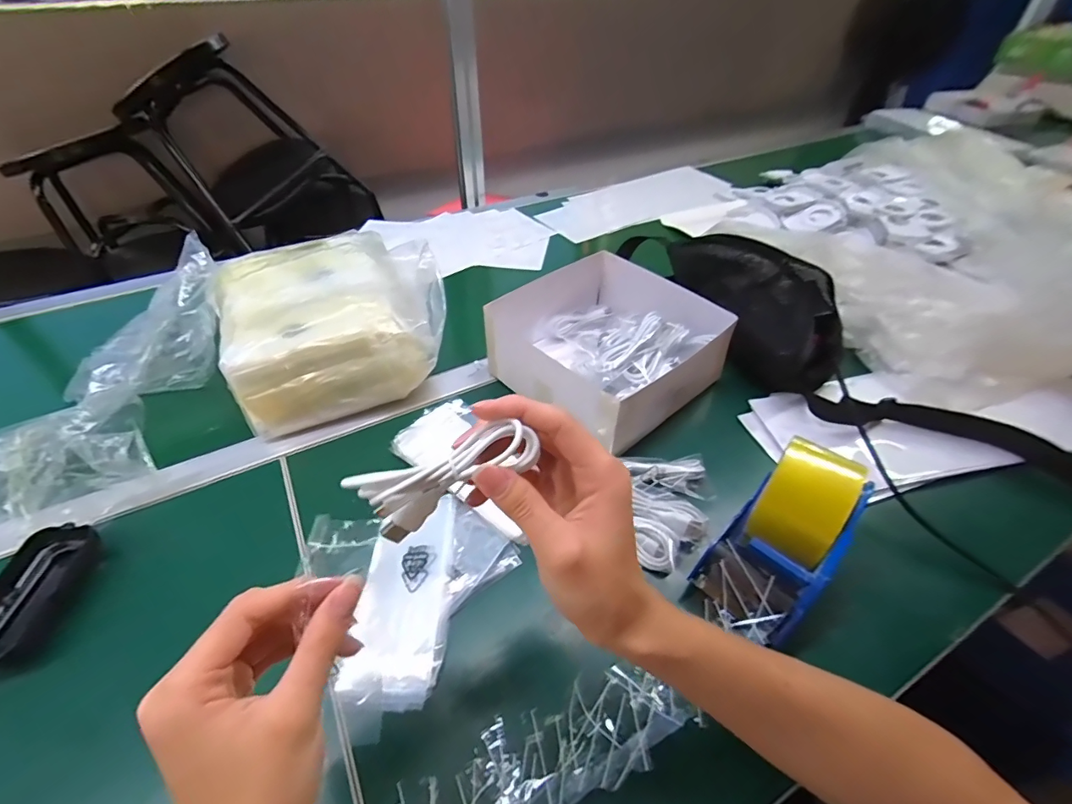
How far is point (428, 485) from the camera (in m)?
0.228
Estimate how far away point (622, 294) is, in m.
0.511
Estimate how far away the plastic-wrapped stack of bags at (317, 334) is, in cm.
56.5
